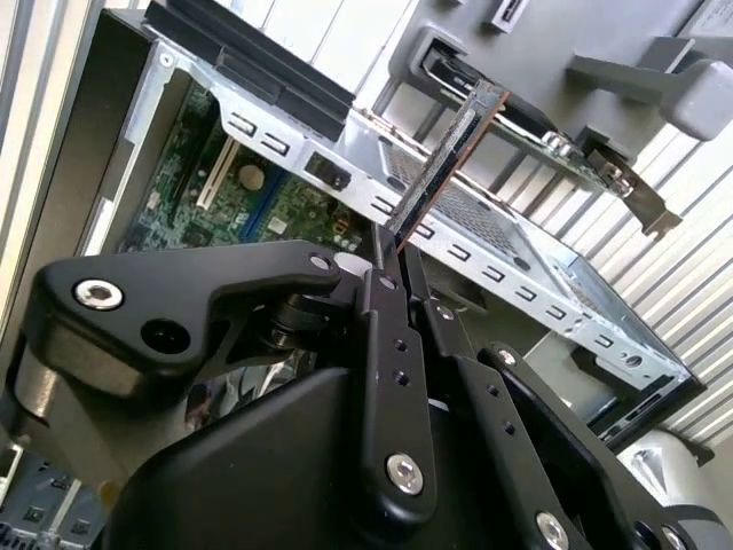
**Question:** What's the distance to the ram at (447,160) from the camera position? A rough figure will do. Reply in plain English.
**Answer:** The camera sees the ram at (447,160) at a depth of 14 centimeters.

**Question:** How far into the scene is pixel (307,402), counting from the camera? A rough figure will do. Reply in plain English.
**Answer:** The distance from the camera to pixel (307,402) is 8 centimeters.

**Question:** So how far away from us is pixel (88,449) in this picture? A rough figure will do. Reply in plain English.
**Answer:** The range from the camera to pixel (88,449) is 7 centimeters.

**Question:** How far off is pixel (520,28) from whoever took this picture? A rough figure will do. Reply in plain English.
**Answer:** Along the camera's viewing axis, pixel (520,28) is 31 centimeters out.

